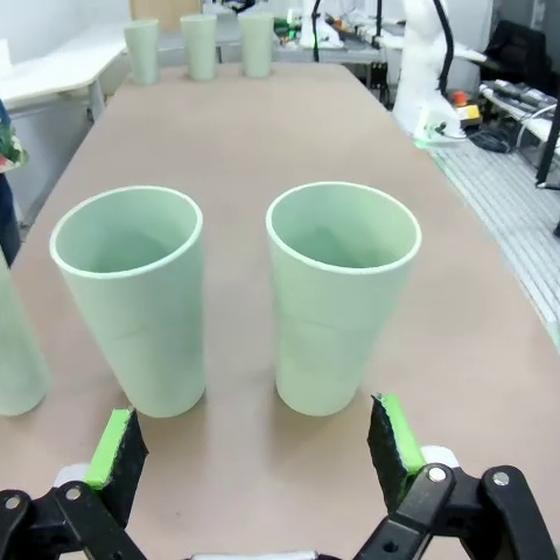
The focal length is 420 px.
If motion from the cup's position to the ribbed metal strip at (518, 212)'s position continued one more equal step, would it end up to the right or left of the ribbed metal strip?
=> right
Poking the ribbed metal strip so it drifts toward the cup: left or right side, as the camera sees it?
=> right
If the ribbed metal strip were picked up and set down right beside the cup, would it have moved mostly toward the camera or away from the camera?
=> toward the camera
